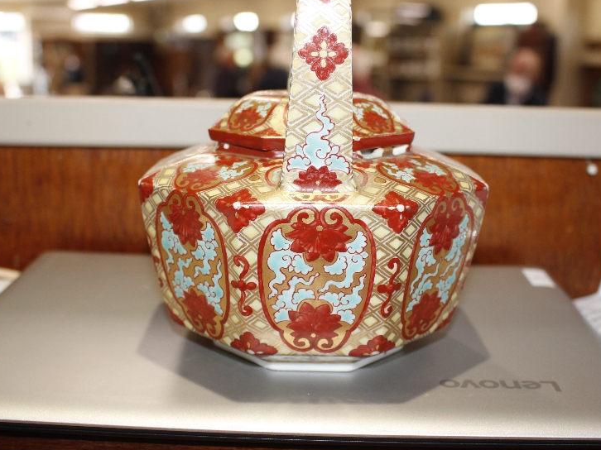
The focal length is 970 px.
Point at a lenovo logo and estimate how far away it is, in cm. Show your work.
Pixel: (497, 384)
Edge pixels: (439, 383), (560, 387)
Size in the image = √((560 − 439)² + (387 − 383)²) = 121 px
Physical size ≈ 5.4 cm
Depth = focal length × physical size ÷ size in the image = 970 × 5.4 ÷ 121 = 43.3 cm
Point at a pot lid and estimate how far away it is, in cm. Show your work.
Pixel: (270, 123)
Edge pixels: (213, 125), (414, 133)
Size in the image = √((414 − 213)² + (133 − 125)²) = 201 px
Physical size ≈ 9.0 cm
Depth = focal length × physical size ÷ size in the image = 970 × 9.0 ÷ 201 = 43.4 cm
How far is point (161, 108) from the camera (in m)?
0.581
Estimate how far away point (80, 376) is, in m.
0.424
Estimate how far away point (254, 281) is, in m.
0.402
